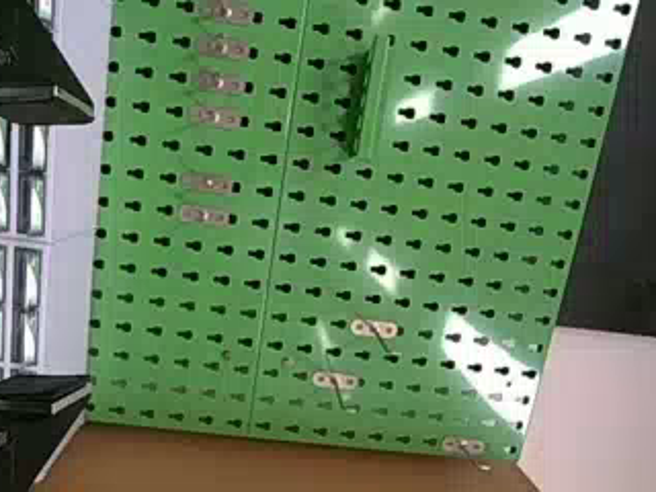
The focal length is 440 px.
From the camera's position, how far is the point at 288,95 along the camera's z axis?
684mm

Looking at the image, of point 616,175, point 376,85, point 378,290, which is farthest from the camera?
point 616,175

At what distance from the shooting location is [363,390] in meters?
0.79

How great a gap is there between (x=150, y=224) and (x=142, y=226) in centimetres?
1.4

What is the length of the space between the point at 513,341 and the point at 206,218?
0.57 metres

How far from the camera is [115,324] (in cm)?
72.8

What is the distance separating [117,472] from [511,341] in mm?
686

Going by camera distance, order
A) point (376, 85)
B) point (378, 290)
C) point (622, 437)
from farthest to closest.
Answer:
1. point (622, 437)
2. point (378, 290)
3. point (376, 85)

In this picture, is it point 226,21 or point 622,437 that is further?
point 622,437

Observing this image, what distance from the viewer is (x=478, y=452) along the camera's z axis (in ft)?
2.77

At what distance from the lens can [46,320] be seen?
1.806ft

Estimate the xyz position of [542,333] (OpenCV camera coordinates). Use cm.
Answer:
(37.4, 15.3, 80.6)

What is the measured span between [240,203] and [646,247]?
1277mm

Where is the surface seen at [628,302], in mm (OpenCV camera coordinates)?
(906, 171, 1407)

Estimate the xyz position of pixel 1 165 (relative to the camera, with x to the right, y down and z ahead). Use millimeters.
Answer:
(-405, -101, 513)

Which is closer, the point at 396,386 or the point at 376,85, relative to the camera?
the point at 376,85

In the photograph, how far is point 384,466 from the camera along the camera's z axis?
765mm

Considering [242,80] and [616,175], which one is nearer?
[242,80]

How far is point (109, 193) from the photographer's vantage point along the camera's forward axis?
688 mm

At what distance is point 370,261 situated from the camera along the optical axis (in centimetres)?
74.8

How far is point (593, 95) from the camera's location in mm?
735

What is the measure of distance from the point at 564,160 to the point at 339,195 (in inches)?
14.62

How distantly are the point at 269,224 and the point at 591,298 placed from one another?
3.679 feet
